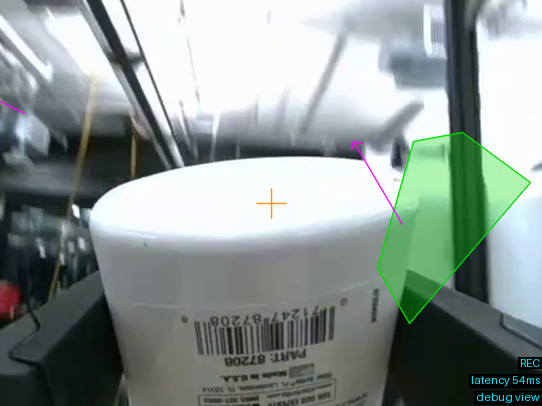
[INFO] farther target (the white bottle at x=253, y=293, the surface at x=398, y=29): The surface at x=398, y=29.
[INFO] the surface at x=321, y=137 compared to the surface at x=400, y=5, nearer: The surface at x=400, y=5.
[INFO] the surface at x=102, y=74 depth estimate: 12 ft.
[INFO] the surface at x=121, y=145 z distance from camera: 15 ft.
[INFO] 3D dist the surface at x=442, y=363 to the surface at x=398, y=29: 11 ft.
